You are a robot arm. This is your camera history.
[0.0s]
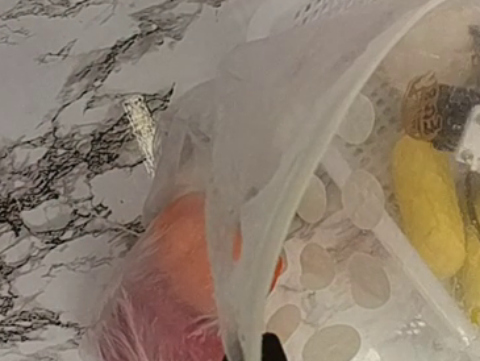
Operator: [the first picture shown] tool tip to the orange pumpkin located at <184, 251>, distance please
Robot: 13.9 centimeters.
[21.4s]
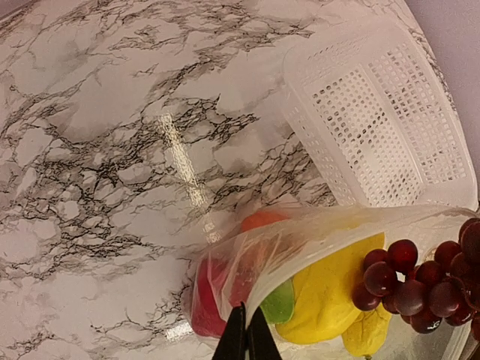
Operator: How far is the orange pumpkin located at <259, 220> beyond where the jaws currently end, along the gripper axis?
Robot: 17.5 centimeters.
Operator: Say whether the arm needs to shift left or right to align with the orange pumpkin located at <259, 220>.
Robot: Right.
